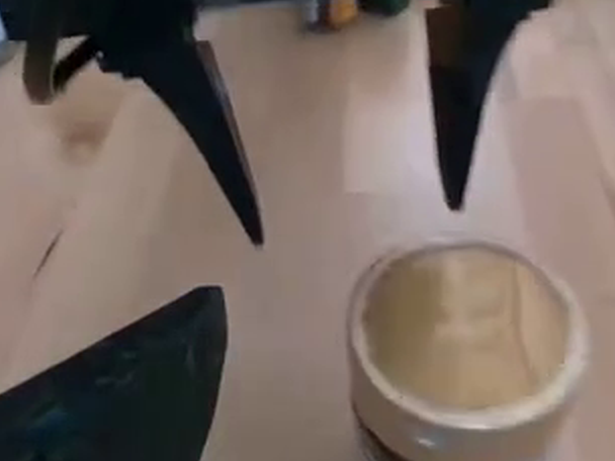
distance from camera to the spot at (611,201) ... 33.1 centimeters
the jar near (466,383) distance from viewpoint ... 14.8 centimeters
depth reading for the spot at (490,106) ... 39.2 centimeters
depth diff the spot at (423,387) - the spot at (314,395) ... -12.2 centimeters
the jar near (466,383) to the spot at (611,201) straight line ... 22.7 centimeters
